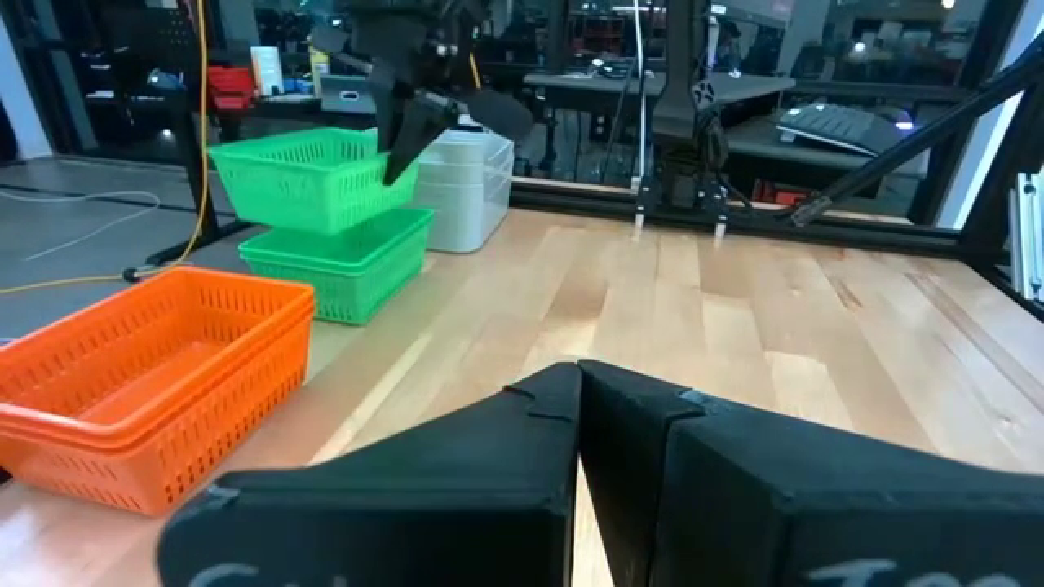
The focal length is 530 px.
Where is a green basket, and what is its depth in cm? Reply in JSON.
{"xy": [302, 176], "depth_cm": 41.3}
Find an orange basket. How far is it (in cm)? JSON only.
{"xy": [142, 383], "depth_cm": 36.4}
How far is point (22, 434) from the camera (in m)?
0.254
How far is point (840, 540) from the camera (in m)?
0.036
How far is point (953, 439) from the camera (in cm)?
38.2
